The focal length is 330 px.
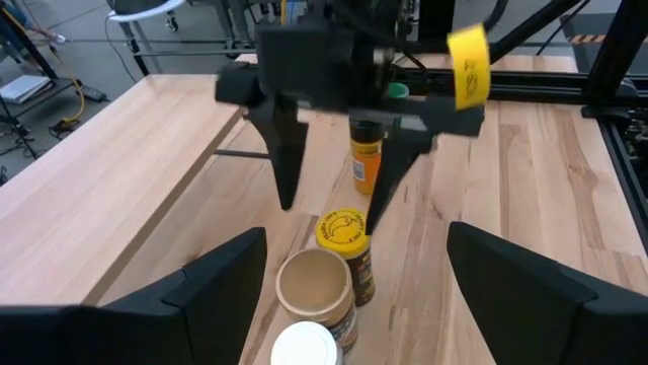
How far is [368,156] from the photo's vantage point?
410 millimetres

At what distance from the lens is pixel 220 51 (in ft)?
9.075

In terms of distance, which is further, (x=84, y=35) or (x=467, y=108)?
(x=84, y=35)

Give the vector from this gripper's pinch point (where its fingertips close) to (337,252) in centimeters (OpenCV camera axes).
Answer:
(-0.1, 3.6, 16.1)

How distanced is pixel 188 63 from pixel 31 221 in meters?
2.821

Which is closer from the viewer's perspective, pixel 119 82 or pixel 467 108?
pixel 467 108

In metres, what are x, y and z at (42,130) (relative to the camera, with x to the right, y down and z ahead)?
(-1.965, -0.384, 2.243)

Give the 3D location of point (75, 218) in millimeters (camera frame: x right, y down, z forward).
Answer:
(-218, 28, 282)

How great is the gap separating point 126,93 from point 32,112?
9.276 feet

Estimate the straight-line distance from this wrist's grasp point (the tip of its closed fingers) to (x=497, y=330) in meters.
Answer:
0.046

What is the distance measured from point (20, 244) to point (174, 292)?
302mm

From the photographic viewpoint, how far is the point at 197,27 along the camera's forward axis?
3349mm

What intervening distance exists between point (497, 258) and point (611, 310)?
0.084 ft

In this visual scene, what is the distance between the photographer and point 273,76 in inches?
7.12

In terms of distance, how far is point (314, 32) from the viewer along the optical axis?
6.34 inches

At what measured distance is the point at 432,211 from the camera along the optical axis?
1.388 feet

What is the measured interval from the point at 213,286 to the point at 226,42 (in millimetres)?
3075

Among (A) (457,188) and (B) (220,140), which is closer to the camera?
(B) (220,140)

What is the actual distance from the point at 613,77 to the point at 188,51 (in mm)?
2927

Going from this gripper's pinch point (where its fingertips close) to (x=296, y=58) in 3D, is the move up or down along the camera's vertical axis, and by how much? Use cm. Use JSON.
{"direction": "up", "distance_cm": 8.6}

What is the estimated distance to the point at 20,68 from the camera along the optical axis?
2.835 m

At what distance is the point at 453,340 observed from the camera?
310 millimetres

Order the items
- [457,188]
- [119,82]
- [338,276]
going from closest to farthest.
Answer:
[338,276] < [457,188] < [119,82]

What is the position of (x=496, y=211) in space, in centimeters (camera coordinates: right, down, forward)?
(21.3, 3.2, 41.0)

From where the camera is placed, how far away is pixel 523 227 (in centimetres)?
38.8

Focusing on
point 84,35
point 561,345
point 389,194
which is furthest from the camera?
point 84,35

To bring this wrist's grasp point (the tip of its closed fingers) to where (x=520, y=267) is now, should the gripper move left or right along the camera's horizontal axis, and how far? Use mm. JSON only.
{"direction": "right", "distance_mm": 34}
